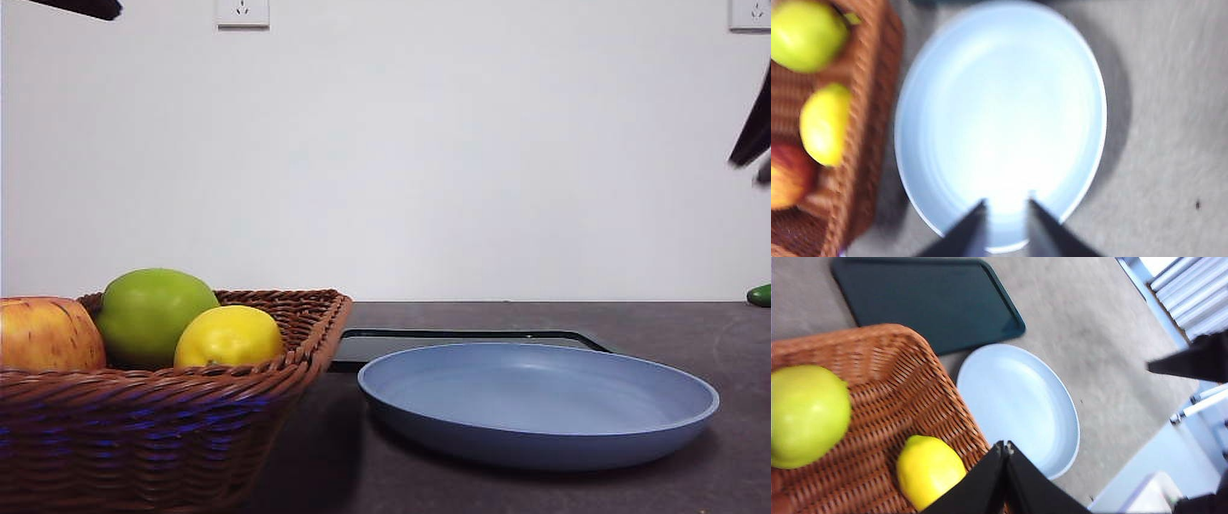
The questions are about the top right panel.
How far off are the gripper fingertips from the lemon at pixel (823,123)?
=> 286 millimetres
